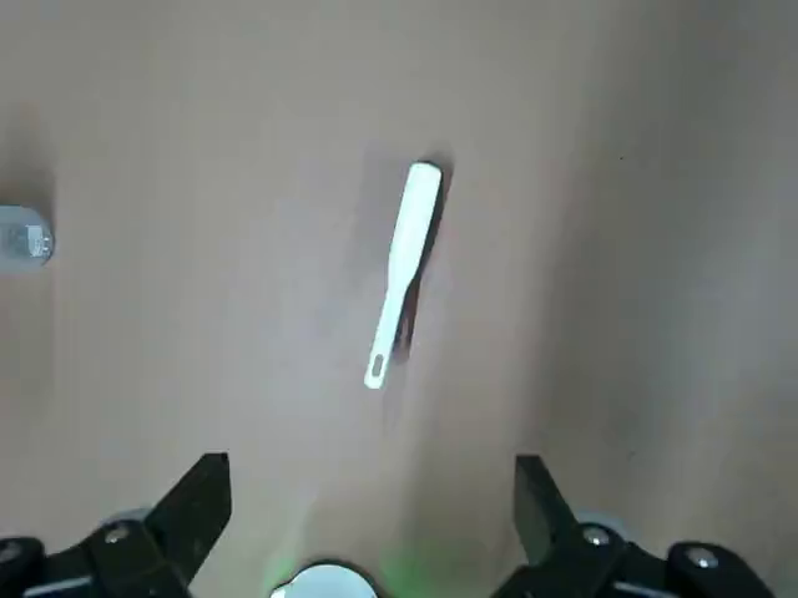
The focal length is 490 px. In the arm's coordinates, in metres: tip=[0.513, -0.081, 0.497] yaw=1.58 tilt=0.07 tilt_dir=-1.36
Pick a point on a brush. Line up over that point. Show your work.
Brush: at (402, 268)
Where the gripper would land: (426, 292)
Error right in the picture ≈ -0.028 m
Error up in the picture ≈ 0.035 m
Picture right, in the arm's axes = (cos(yaw), sin(yaw)) = (cos(1.58), sin(1.58)) = (-0.009, 1.000)
Picture up, in the arm's axes = (-sin(yaw), cos(yaw)) = (-1.000, -0.009)
Move = error right × picture right + error up × picture up = -0.028 × (-0.009, 1.000) + 0.035 × (-1.000, -0.009) = (-0.035, -0.028) m
Target = tip + move = (0.513, -0.081) + (-0.035, -0.028) = (0.478, -0.109) m
Length of the move = √((-0.035)² + (-0.028)²) = 0.045 m
Lined up before moving (within 0.02 m)? 0.045 ≥ 0.02, so no
